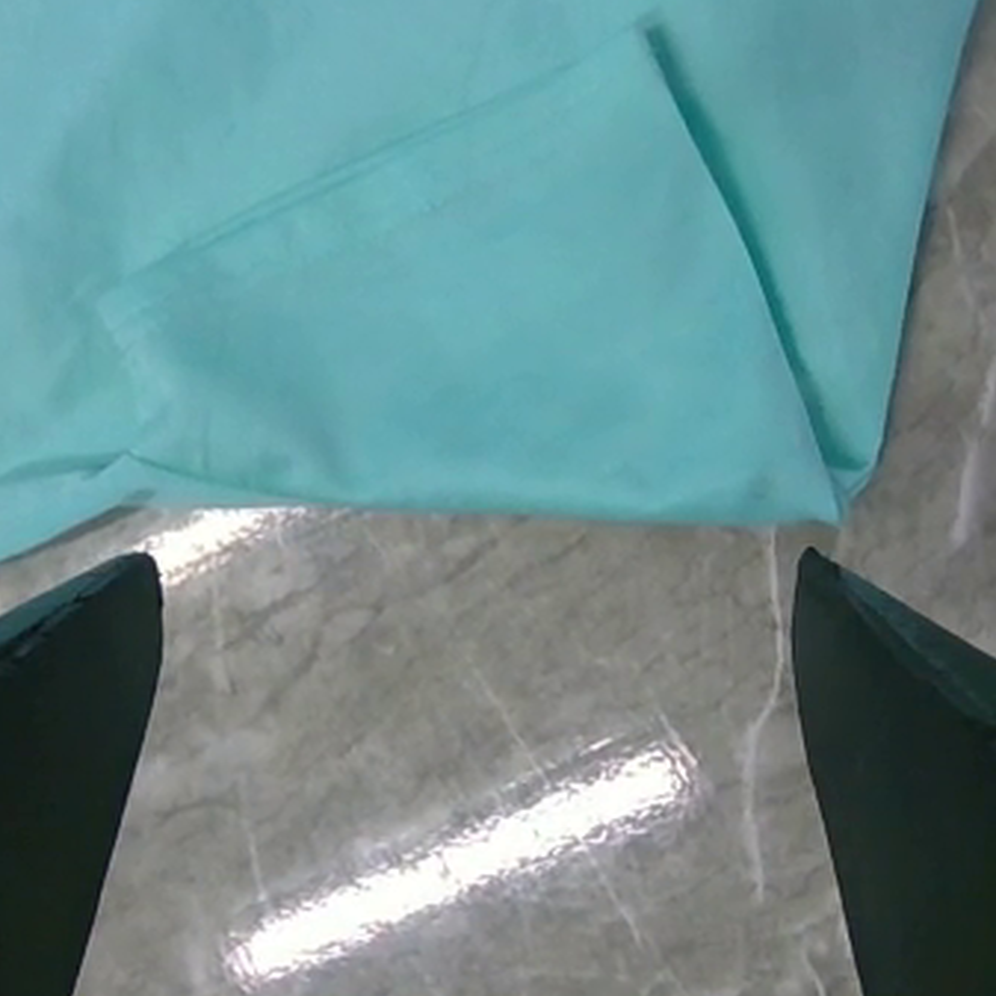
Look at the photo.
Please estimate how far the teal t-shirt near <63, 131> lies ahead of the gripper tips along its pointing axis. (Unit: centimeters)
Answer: 19.9
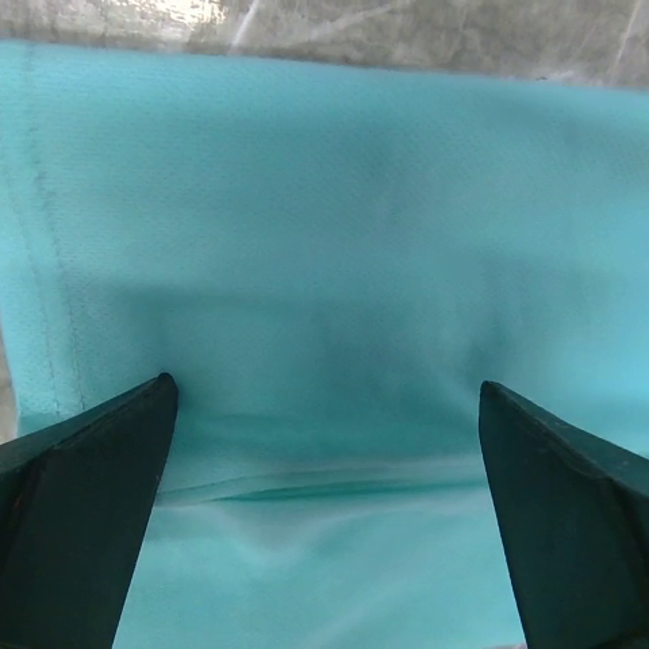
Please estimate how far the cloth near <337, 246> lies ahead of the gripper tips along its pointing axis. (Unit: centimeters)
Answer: 2.7
